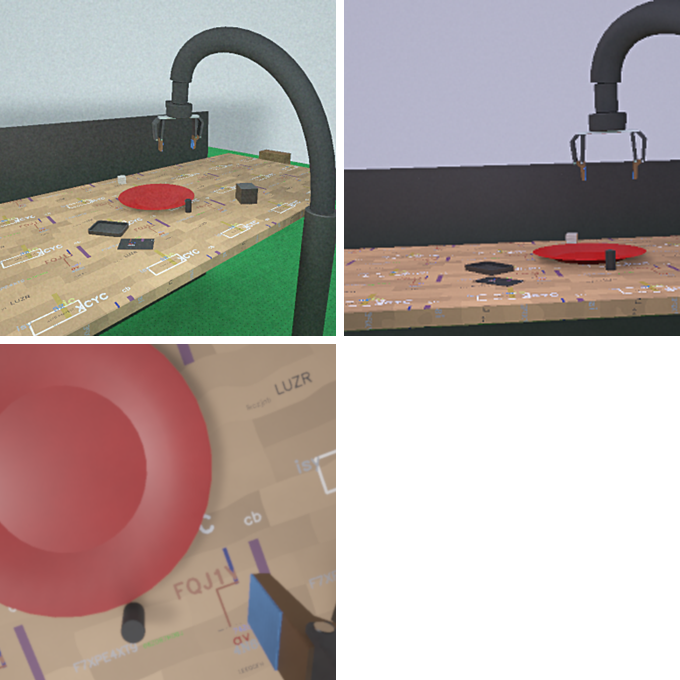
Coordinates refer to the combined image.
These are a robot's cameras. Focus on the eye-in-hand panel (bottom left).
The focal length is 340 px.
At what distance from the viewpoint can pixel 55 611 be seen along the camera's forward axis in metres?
0.29

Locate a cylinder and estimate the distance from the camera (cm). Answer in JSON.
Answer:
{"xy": [134, 623], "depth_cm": 27.8}

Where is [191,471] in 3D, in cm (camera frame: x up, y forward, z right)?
(3.5, 29.4, 1.9)

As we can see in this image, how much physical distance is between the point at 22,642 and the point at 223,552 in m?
0.21

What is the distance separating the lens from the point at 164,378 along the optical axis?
0.28 metres

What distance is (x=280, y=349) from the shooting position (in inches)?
11.92

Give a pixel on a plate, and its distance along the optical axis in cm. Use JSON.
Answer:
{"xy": [61, 464], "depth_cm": 29.4}

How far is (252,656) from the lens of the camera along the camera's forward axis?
0.33 meters

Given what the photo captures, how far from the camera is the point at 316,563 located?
1.073 feet

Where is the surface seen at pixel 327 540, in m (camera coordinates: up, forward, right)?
(-0.026, 0.326, 0.144)

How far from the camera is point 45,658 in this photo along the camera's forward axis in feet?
1.04

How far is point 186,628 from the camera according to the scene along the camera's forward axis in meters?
0.32

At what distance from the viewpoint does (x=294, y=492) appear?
318mm
